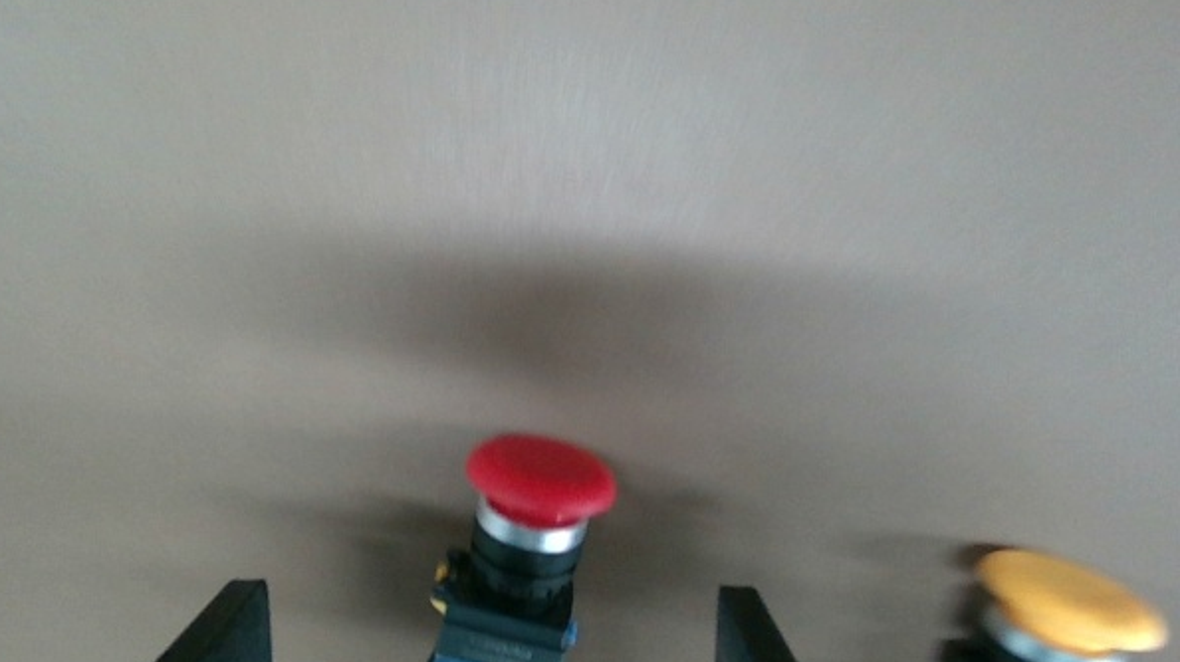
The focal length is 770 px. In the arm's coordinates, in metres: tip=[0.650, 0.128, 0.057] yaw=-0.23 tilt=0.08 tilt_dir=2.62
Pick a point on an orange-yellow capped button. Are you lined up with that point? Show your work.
Orange-yellow capped button: pixel (1054, 619)
Where the gripper would land: (514, 554)
Offset right in the image ≈ 0.133 m
Offset up in the image ≈ -0.017 m
Image right, in the arm's axes = (cos(yaw), sin(yaw)) = (cos(-0.23), sin(-0.23)) = (0.974, -0.228)
Image up, in the arm's axes = (-sin(yaw), cos(yaw)) = (0.228, 0.974)
Move = offset right × image right + offset up × image up = 0.133 × (0.974, -0.228) + (-0.017) × (0.228, 0.974) = (0.126, -0.047) m
Goal = tip + move = (0.650, 0.128) + (0.126, -0.047) = (0.776, 0.081) m
Distance to move = √(0.126² + (-0.047)²) = 0.134 m
Lined up (within 0.02 m)? 0.134 ≥ 0.02, so no
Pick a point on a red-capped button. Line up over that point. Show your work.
Red-capped button: pixel (520, 587)
Where the gripper would land: (514, 554)
Offset right in the image ≈ 0.001 m
Offset up in the image ≈ -0.010 m
Image right, in the arm's axes = (cos(yaw), sin(yaw)) = (cos(-0.23), sin(-0.23)) = (0.974, -0.228)
Image up, in the arm's axes = (-sin(yaw), cos(yaw)) = (0.228, 0.974)
Move = offset right × image right + offset up × image up = 0.001 × (0.974, -0.228) + (-0.010) × (0.228, 0.974) = (-0.001, -0.010) m
Goal = tip + move = (0.650, 0.128) + (-0.001, -0.010) = (0.649, 0.118) m
Distance to move = √((-0.001)² + (-0.010)²) = 0.010 m
Lined up to begin with (within 0.02 m)? 0.010 < 0.02, so yes
